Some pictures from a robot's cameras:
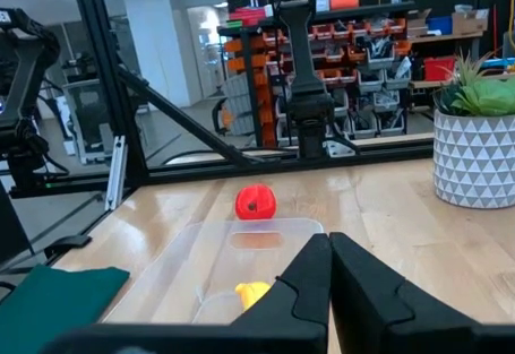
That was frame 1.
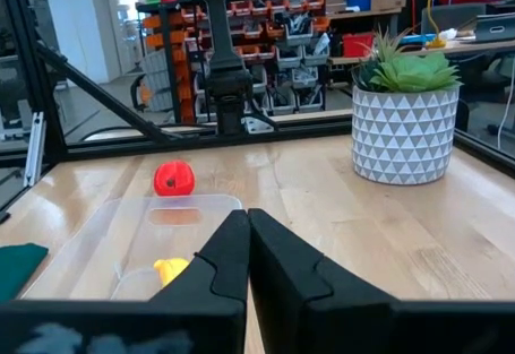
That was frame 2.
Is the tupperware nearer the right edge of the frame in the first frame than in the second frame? yes
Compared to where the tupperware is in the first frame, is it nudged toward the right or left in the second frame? left
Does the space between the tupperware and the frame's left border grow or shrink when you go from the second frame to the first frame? grow
